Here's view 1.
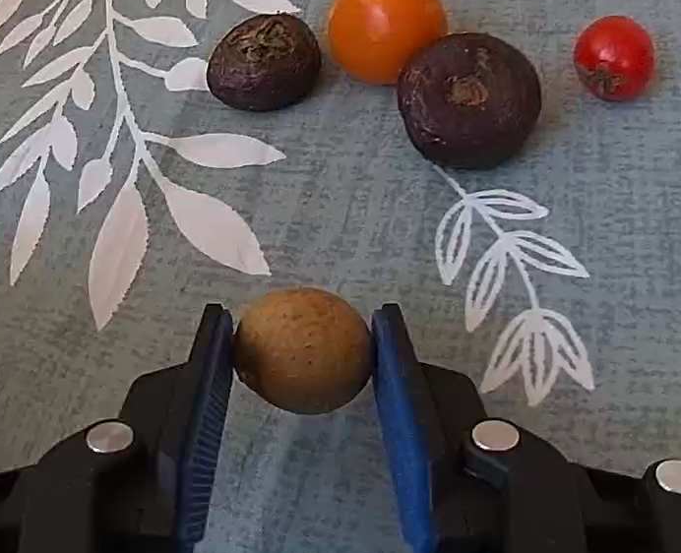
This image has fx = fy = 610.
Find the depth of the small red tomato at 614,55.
6.4 in
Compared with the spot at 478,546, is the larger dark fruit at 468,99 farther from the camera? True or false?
true
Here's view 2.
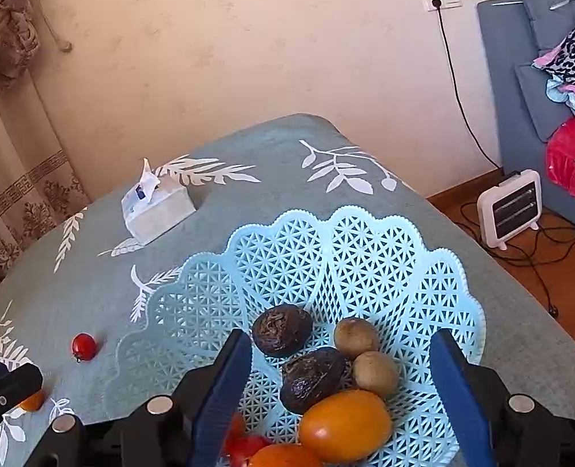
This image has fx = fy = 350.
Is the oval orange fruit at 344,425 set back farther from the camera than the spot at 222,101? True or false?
false
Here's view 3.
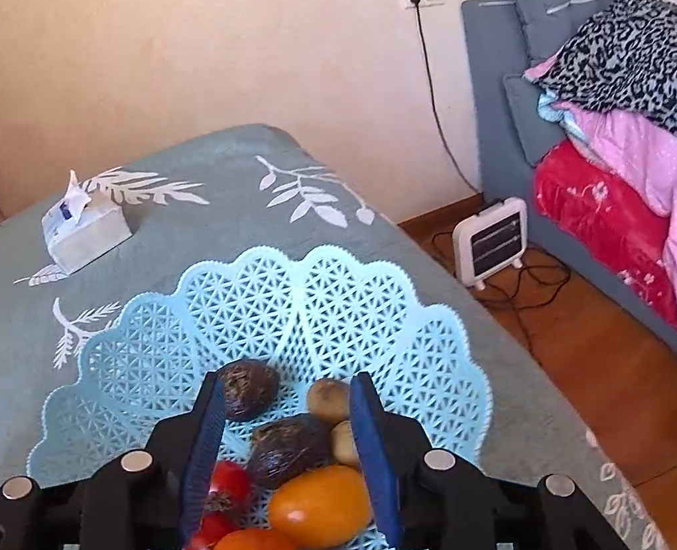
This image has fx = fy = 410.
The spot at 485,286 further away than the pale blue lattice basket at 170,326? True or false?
true
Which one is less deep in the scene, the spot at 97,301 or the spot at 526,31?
the spot at 97,301
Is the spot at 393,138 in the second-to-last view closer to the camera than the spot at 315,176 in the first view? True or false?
false
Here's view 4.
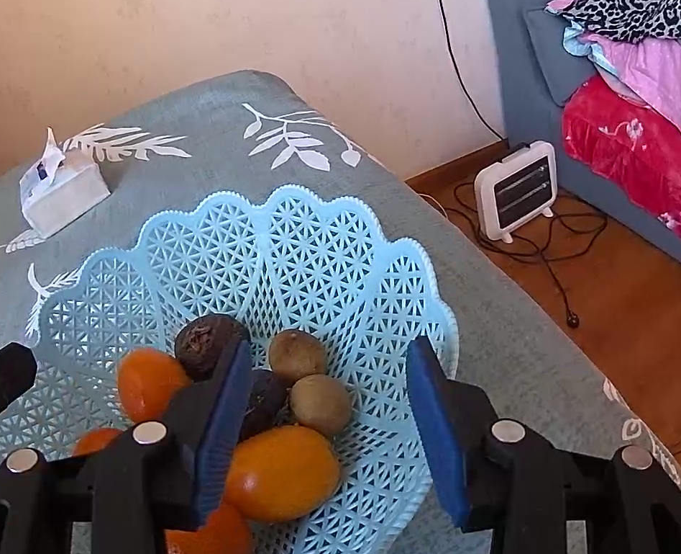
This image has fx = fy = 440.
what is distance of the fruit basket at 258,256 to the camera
9.0 in
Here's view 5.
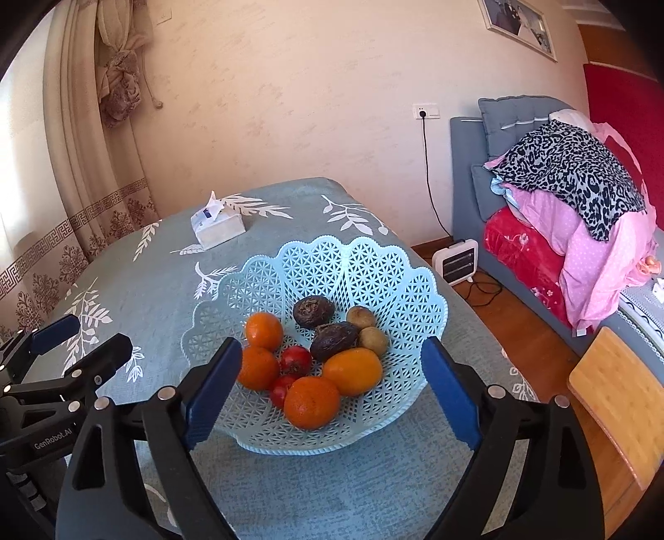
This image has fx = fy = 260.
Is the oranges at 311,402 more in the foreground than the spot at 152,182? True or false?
true
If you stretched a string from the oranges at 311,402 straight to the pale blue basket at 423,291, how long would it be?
4.8 in
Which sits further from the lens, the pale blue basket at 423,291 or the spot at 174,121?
the spot at 174,121
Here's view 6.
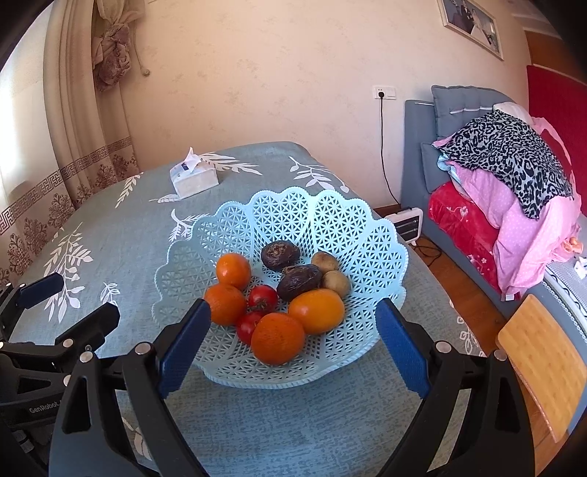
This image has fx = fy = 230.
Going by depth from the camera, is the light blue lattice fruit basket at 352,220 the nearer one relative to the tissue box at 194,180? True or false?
true
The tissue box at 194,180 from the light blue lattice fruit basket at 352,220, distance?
13.4 in
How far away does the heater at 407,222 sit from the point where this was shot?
48.2 in
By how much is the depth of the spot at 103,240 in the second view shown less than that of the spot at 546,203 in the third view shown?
28.0 in
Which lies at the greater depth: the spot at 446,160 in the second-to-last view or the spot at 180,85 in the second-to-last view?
the spot at 446,160 in the second-to-last view
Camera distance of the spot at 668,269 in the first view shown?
5.7 in
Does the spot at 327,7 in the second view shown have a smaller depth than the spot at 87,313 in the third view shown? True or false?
false
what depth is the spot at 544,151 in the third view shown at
48.8 in
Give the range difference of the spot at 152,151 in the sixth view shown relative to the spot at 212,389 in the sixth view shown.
35.2 in
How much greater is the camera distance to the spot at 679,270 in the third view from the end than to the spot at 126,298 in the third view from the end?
30.5 in
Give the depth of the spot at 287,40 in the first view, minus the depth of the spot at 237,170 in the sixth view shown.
-12.5 in
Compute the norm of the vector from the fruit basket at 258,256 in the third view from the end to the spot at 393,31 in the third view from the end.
48.8 in
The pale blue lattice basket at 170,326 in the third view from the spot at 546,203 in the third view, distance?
52.0 in
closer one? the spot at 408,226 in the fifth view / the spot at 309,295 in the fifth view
the spot at 309,295 in the fifth view
